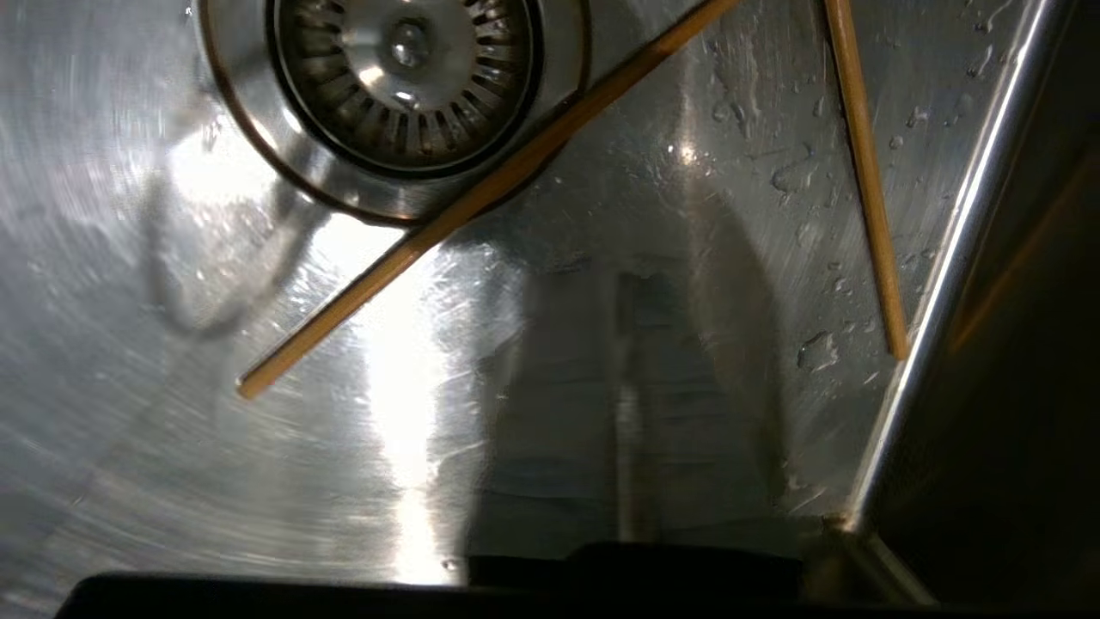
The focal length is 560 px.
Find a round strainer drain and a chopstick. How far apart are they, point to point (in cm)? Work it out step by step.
Round strainer drain: at (406, 70), depth ≈ 18.9 cm
Chopstick: at (521, 164), depth ≈ 20.8 cm
Difference in the image plane ≈ 4.7 cm
Depth difference = 20.8 − 18.9 = 1.9 cm
Total distance = √(difference in the image plane² + depth difference²) = √(4.7² + 1.9²) = 5.1 cm
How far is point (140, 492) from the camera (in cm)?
22.5
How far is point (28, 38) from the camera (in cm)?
16.9
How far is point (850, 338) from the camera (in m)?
0.27
